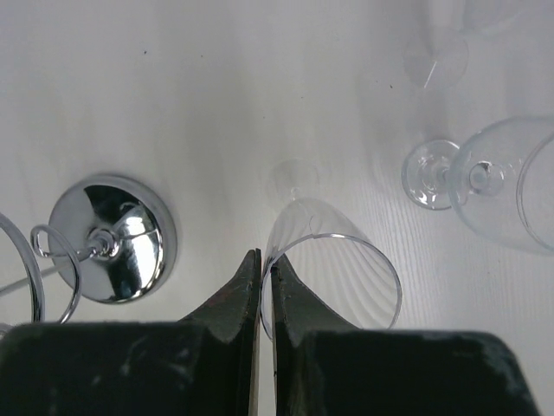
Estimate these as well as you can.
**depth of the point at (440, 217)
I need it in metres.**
0.343 metres

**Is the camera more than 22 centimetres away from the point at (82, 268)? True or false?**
True

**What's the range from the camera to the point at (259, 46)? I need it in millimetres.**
342 millimetres

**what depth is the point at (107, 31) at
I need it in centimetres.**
35.8 centimetres

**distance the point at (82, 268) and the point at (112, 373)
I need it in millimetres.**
403 millimetres

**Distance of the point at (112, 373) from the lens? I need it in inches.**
1.2 inches

